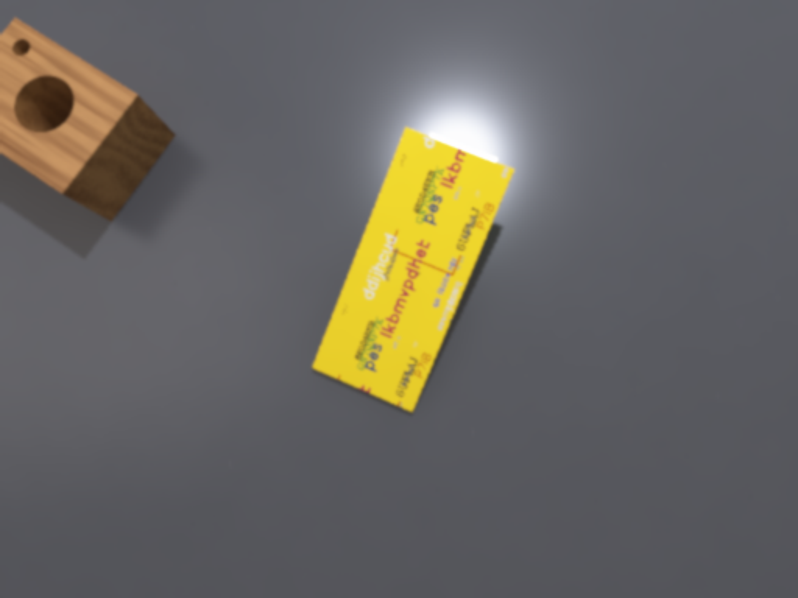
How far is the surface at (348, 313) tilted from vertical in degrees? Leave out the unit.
74
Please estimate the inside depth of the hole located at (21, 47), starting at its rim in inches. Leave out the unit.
0.4
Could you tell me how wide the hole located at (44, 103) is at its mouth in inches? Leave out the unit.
1.6
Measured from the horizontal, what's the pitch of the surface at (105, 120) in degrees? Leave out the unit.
2
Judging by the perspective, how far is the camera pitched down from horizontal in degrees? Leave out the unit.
80
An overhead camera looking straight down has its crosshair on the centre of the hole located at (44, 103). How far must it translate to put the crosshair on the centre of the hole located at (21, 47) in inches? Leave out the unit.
1.8
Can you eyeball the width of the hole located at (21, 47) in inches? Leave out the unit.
0.5
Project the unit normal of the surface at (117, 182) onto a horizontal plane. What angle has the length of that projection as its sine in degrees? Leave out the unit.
90
